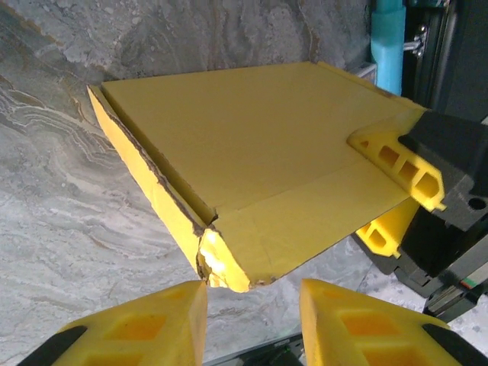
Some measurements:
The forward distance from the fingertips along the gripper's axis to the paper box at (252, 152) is 7.2 centimeters.
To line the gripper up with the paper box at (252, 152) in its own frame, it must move 2.1 centimeters up.
